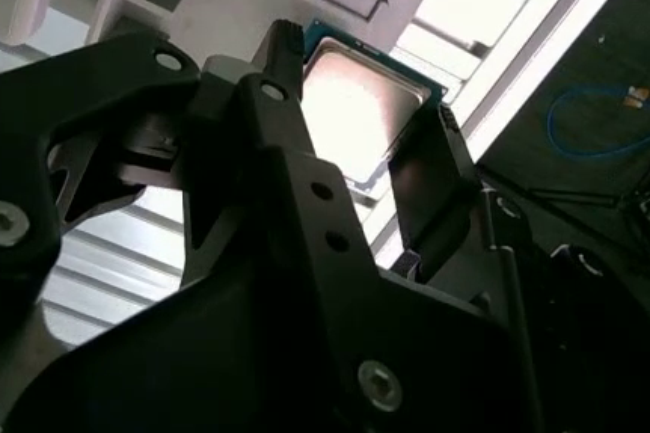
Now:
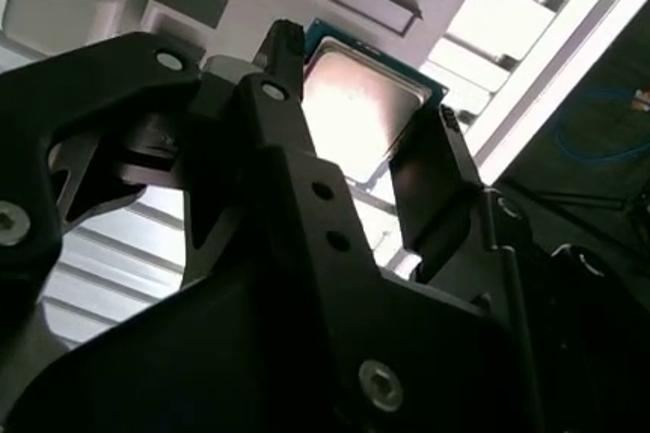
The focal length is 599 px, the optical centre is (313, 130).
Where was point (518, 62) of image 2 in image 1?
[489, 49]
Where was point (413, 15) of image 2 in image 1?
[379, 0]
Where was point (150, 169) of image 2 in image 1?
on the gripper
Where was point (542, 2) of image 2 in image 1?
out of view
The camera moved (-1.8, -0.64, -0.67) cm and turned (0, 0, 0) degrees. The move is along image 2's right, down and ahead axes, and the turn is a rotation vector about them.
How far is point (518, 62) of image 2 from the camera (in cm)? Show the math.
Match in image 1: (489, 49)
Lens distortion: small
Without the rotation = (489, 49) rotated by (0, 0, 0) degrees = (489, 49)
Parallax in x = 489 - 518 = -29 px
Pixels from centre = 489 - 313 = 176 px
Depth = (focal length * move right - pixels from centre * move ahead) / parallax = (599 * (-1.8) - 176 * (-0.67)) / (-29) = (-1078.2 - (-117.92)) / (-29) = -960.28 / (-29) = 33.1 cm
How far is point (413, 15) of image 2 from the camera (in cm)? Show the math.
Match in image 1: (379, 0)
Lens distortion: small
Without the rotation = (379, 0) rotated by (0, 0, 0) degrees = (379, 0)
Parallax in x = 379 - 413 = -34 px
Pixels from centre = 379 - 313 = 66 px
Depth = (focal length * move right - pixels from centre * move ahead) / parallax = (599 * (-1.8) - 66 * (-0.67)) / (-34) = (-1078.2 - (-44.22)) / (-34) = -1033.98 / (-34) = 30.4 cm
